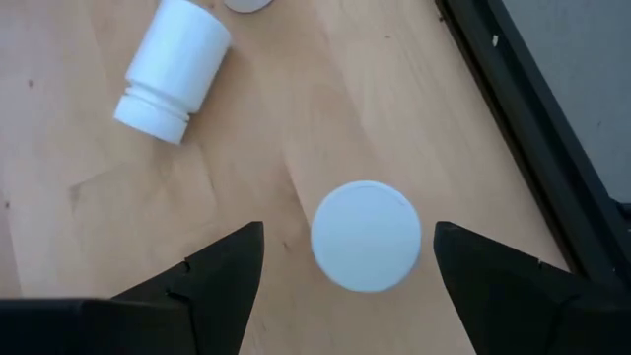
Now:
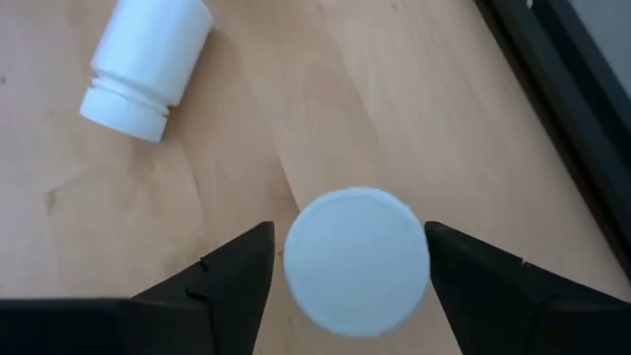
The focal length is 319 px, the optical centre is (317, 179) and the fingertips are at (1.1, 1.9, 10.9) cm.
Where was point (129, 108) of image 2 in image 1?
[156, 114]
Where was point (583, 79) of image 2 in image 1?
[534, 105]
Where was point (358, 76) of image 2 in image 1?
[355, 94]
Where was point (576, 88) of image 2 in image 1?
[529, 112]
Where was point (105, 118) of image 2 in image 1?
[135, 122]
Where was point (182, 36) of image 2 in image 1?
[206, 54]
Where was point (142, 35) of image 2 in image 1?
[171, 52]
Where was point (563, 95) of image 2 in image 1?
[519, 117]
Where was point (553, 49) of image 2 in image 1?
[512, 80]
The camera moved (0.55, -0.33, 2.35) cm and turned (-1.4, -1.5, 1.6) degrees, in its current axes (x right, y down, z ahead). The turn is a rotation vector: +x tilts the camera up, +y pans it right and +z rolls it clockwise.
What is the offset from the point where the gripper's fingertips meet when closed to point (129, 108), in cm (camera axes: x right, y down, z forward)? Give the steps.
In image 1: (156, 114)
Lens distortion: small
With the camera's turn undone = (156, 114) rotated by (1.4, 1.5, -1.6) degrees = (164, 111)
Shift in x = 164 − 129 = 35 px
Pixels from centre = 164 − 317 = -153 px
Depth = (focal length × move right − pixels from centre × move ahead) ÷ shift = (319 × 0.55 − (-153) × 2.35) ÷ 35 = (175.45 − (-359.55)) ÷ 35 = 535 ÷ 35 = 15.3 cm
Right of the camera = (x − centre x) × depth ÷ focal length = (129 − 317) × 15.3 ÷ 319 = -9.0 cm
Down from the camera = (y − centre y) × depth ÷ focal length = (108 − 179) × 15.3 ÷ 319 = -3.4 cm
Offset = (right, down, depth) − fingertips = (-9.0, -3.4, 15.3) − (1.1, 1.9, 10.9) = (-10.1, -5.3, 4.4) cm
Is that point where the fingertips would close? no
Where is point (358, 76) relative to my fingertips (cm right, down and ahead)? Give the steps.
In image 1: (355, 94)
Lens distortion: small
With the camera's turn undone = (355, 94) rotated by (1.4, 1.5, -1.6) degrees = (361, 84)
Shift in y = 84 − 76 = 8 px, too small to triangulate
Estimated depth ≈ 15.0 cm
Right of the camera = (x − centre x) × depth ÷ focal length = (358 − 317) × 15.0 ÷ 319 = 1.9 cm
Down from the camera = (y − centre y) × depth ÷ focal length = (76 − 179) × 15.0 ÷ 319 = -4.8 cm
Offset = (right, down, depth) − fingertips = (1.9, -4.8, 15.0) − (1.1, 1.9, 10.9) = (0.8, -6.7, 4.1) cm
Is that point where the fingertips would close? no
